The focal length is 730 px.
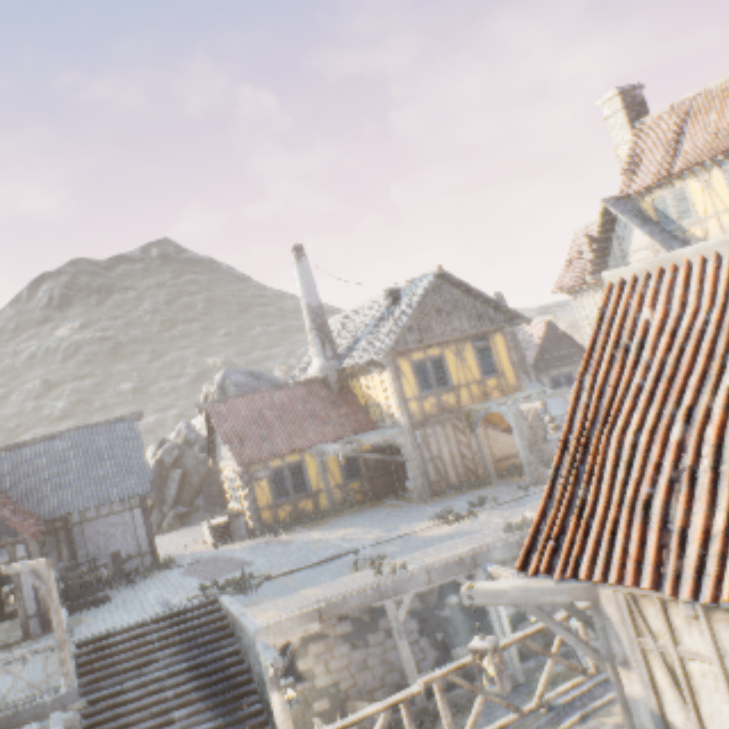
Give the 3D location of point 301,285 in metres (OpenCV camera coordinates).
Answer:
(-3.20, -3.84, 35.00)

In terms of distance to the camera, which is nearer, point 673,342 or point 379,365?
point 673,342

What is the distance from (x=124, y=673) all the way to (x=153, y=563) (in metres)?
8.08

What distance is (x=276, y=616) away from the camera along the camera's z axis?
19554mm

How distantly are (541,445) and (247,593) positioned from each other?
50.3 feet

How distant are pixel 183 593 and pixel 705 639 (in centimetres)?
1938

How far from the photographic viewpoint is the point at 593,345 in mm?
10268

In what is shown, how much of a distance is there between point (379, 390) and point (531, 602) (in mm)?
23642

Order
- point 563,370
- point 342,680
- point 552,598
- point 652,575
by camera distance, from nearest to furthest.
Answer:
1. point 652,575
2. point 552,598
3. point 342,680
4. point 563,370

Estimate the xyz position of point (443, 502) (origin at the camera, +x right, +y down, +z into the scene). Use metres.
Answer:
(2.69, 5.12, 29.59)

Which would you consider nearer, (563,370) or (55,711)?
(55,711)

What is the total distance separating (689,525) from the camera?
7794 millimetres

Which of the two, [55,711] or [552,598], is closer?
[552,598]

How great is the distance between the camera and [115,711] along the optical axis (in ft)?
63.4

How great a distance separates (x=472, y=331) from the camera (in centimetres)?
3219

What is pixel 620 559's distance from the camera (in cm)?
806

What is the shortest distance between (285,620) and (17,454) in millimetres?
15327

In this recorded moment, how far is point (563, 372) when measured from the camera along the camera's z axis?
1853 inches

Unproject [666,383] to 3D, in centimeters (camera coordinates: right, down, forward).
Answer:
(323, 16, 889)

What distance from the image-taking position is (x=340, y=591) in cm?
2076

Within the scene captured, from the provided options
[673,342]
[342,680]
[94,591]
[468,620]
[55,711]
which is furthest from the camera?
[94,591]

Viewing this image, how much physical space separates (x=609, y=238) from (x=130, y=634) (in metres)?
25.0

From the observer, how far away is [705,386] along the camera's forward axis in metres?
8.55
